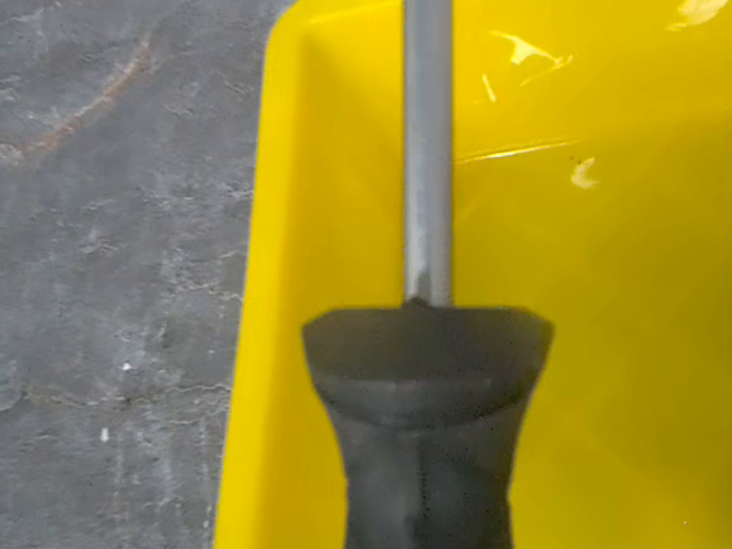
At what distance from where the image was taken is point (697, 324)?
0.622ft

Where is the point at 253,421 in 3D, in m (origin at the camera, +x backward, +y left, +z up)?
(-0.159, 0.024, -0.030)

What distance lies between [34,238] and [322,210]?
0.622 feet

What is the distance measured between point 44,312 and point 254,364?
7.10 inches

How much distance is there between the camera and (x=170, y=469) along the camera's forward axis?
0.257 m

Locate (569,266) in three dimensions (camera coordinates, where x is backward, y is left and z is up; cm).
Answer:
(-21.1, -6.1, 0.2)

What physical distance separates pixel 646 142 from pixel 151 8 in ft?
0.796

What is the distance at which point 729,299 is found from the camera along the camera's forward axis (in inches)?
7.40

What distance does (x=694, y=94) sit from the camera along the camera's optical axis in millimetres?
197

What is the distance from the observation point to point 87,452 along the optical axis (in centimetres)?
27.6

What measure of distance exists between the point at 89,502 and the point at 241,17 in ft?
0.633

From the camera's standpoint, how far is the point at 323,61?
197mm

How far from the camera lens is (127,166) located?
1.054ft

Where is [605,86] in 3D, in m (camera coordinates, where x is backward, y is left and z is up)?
(-0.199, -0.068, 0.049)

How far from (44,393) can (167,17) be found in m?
0.164

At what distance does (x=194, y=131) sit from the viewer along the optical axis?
1.021 feet

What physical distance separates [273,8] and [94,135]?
9.6 cm

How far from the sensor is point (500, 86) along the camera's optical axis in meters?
0.205

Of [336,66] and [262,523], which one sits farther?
[336,66]
